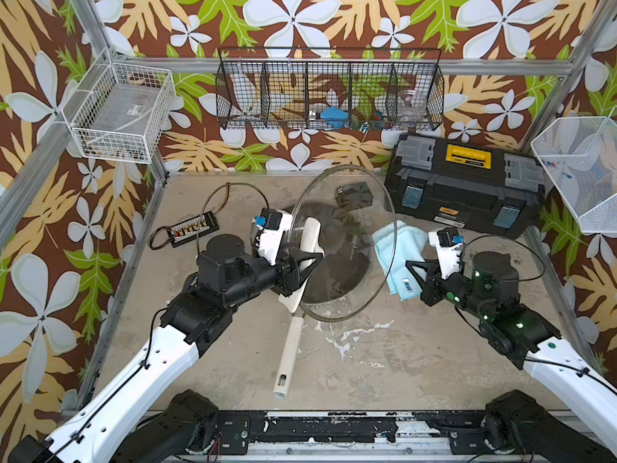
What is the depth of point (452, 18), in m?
0.88
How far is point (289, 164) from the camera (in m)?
1.25
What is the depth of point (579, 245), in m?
0.95
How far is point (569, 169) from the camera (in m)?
1.00
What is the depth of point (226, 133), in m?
1.15
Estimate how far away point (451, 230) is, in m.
0.68
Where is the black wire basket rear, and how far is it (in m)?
(292, 87), 1.003 m
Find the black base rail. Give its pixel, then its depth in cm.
(465, 431), 75.5 cm
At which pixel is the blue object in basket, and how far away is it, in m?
(335, 117), 0.964 m
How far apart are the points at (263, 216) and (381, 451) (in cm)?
54.5
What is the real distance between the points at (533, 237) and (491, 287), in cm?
67.0
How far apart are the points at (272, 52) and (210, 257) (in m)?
0.63
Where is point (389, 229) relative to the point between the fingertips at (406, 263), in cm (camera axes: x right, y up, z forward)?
-3.2, 6.9, 1.7
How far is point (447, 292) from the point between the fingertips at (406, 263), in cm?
12.0
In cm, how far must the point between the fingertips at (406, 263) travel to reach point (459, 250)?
13.5
